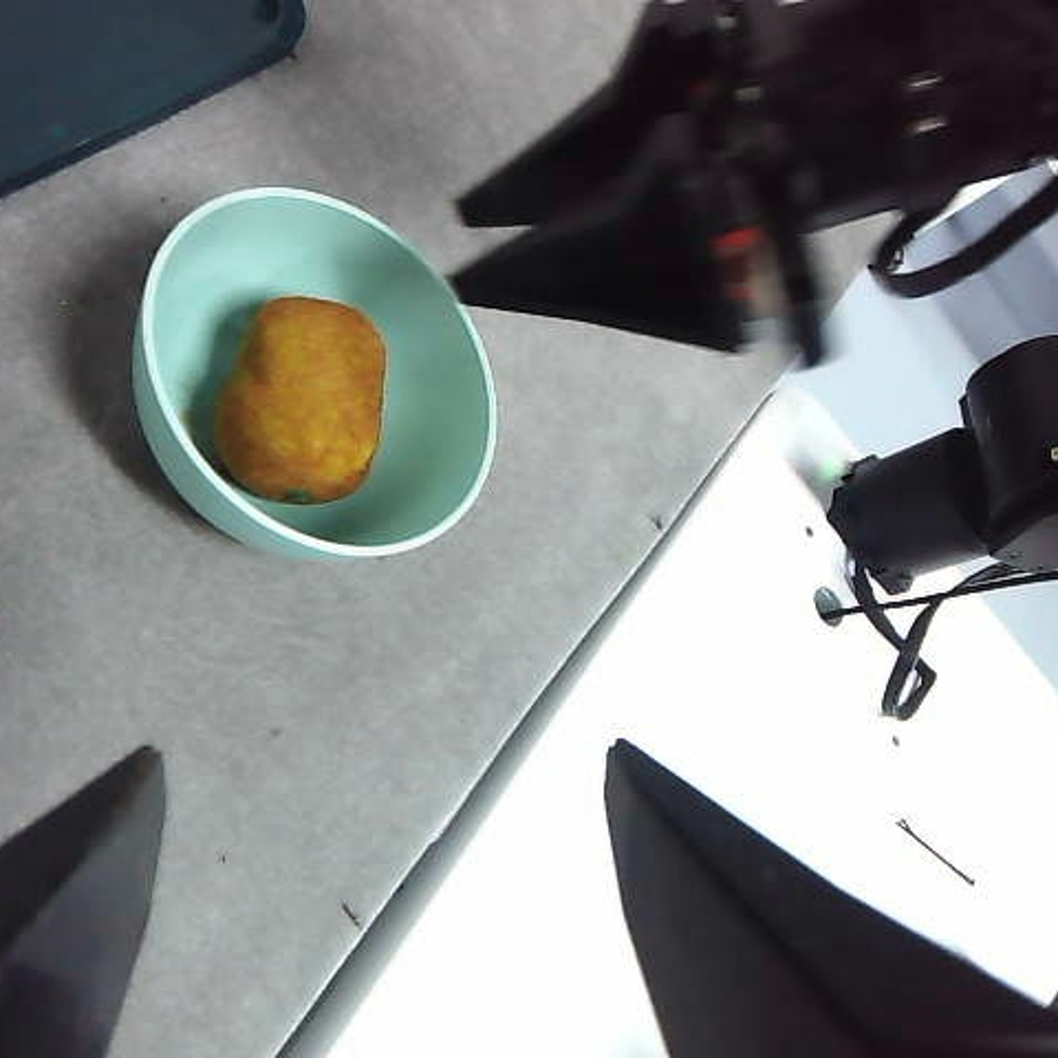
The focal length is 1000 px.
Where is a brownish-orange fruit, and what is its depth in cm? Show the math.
Position in the image: (303, 397)
Opposite edges: (283, 501), (320, 299)
Size in pixels = sqrt((320 - 283)^2 + (501 - 299)^2) = 205 px
Real size: about 6.6 cm
Depth = focal length * real size / size in pixels = 1000 * 6.6 / 205 = 32.2 cm
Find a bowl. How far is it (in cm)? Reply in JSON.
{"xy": [197, 309], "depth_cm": 33.1}
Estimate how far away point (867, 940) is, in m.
0.08
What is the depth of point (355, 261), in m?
0.34
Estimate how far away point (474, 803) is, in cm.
34.6
